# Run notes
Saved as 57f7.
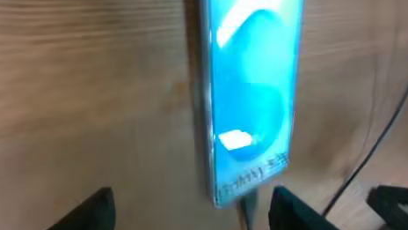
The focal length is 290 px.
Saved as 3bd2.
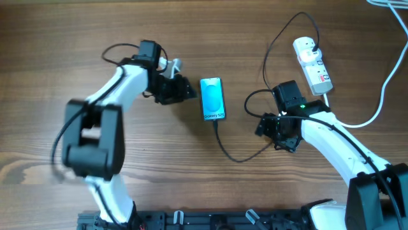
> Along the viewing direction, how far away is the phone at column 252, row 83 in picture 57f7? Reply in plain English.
Around 6.2 inches.
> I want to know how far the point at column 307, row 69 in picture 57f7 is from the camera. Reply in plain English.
Close to 7.8 inches.
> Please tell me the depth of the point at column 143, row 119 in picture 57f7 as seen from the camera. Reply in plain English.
About 5.1 inches.
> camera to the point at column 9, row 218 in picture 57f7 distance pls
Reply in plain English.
The point at column 9, row 218 in picture 57f7 sits about 4.2 inches away.
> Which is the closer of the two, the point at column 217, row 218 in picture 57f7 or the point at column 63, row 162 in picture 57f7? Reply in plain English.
The point at column 63, row 162 in picture 57f7, it seems.
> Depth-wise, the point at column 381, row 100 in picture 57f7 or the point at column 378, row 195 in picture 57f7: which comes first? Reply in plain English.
The point at column 378, row 195 in picture 57f7 is closer.
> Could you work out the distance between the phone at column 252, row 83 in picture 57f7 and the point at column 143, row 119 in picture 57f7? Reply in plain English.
Estimated: 2.5 inches.
